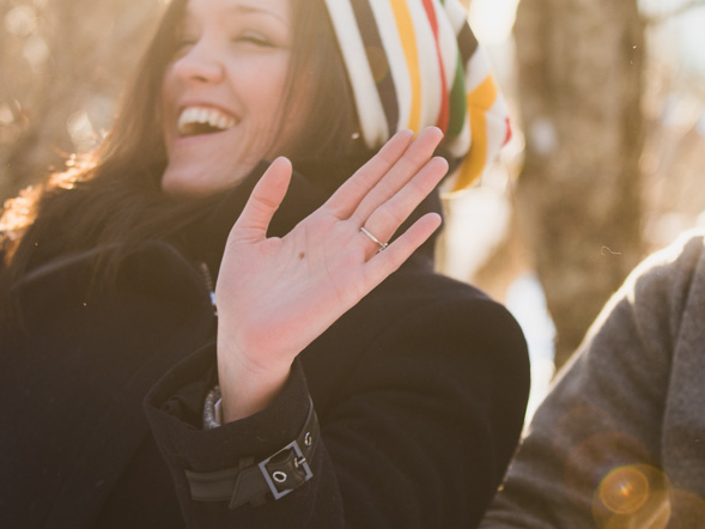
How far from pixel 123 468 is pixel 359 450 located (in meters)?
0.31

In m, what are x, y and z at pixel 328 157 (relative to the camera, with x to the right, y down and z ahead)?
(-0.03, -0.16, 1.79)

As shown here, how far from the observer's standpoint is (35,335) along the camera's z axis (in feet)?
5.82

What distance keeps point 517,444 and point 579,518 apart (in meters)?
0.28

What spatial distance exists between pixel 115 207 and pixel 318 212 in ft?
1.85

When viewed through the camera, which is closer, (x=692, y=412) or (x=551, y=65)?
(x=692, y=412)

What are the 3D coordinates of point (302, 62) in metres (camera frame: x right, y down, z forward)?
(-0.07, -0.30, 1.81)

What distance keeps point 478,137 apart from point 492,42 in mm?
4913

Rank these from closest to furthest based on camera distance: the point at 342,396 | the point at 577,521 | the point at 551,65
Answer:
the point at 342,396 → the point at 577,521 → the point at 551,65

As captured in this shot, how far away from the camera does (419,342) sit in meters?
1.62

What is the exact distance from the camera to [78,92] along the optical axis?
400cm

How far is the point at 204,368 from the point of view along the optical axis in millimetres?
1388

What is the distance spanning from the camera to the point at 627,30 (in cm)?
394

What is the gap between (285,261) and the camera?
4.33ft

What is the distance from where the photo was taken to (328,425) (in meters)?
1.55

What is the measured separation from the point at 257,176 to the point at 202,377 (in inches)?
17.1

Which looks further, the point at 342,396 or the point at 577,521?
the point at 577,521

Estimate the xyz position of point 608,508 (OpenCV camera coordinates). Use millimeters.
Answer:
(415, 392, 1939)

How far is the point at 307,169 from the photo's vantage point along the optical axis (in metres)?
1.77

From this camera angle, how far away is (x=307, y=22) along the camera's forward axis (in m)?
1.83

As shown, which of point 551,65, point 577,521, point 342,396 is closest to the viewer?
point 342,396

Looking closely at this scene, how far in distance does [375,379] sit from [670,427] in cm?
55
